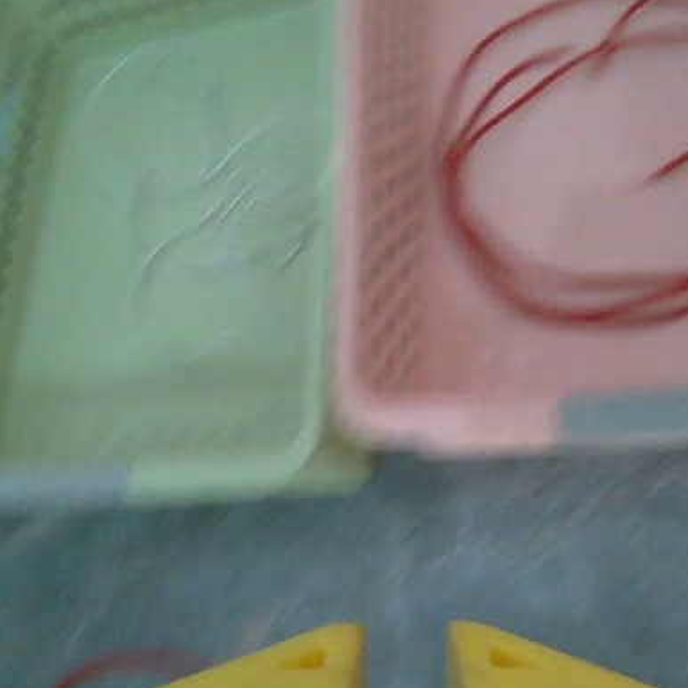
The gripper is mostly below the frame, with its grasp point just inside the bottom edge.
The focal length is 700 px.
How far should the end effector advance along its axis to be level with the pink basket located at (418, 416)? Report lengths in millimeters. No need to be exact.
108
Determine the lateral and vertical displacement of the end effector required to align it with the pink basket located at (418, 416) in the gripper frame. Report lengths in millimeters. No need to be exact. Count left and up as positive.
[-3, -21]
